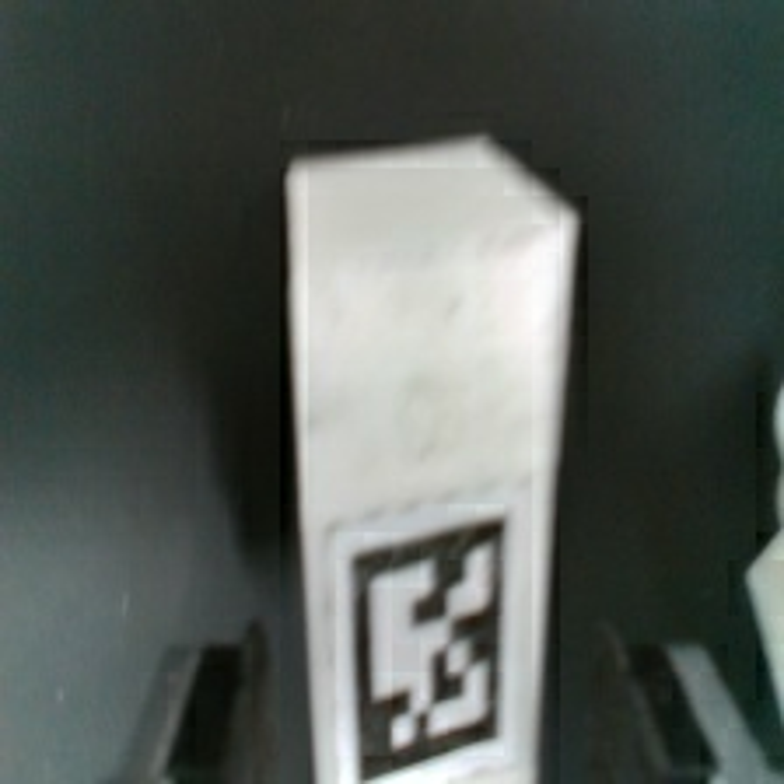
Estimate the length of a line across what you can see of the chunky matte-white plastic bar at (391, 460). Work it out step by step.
Real span ≈ 3.0 cm
Edge pixels: (299, 460), (554, 460)
Apparent span = 554 - 299 = 255 px
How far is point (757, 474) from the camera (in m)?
0.12
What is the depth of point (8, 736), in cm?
9.4
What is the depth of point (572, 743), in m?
0.12
